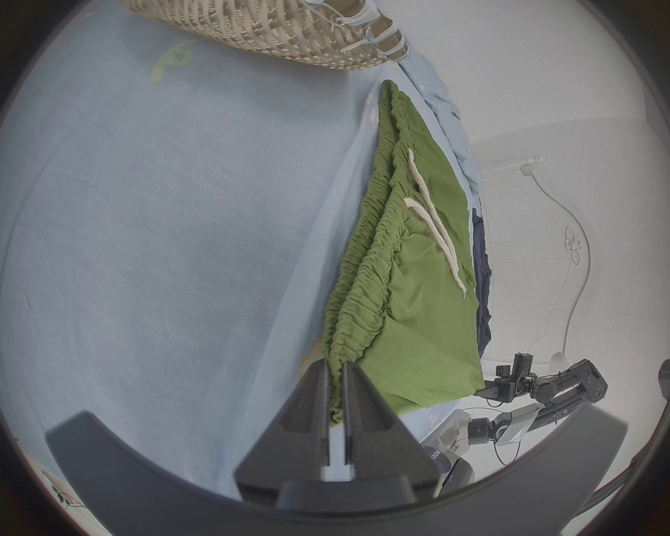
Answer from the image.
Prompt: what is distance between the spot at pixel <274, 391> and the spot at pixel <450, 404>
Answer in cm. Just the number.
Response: 49.7

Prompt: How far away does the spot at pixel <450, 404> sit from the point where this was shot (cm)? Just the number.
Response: 33.7

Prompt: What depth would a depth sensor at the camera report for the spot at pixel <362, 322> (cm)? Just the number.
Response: 9.9

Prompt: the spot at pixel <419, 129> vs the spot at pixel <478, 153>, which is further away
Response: spot at pixel <478, 153>

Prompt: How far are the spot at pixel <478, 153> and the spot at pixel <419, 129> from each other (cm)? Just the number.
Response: 178.5

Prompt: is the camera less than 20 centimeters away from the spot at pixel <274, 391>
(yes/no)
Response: Yes.

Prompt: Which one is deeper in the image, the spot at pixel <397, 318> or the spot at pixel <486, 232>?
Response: spot at pixel <486, 232>

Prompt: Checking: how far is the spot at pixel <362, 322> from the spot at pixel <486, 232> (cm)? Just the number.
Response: 129.7

